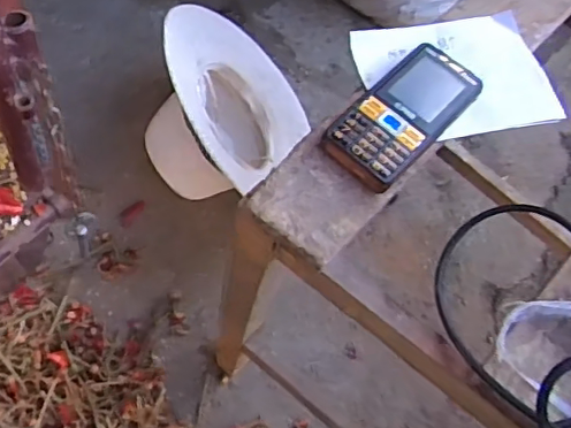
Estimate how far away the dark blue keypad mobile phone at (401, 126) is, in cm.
47.1
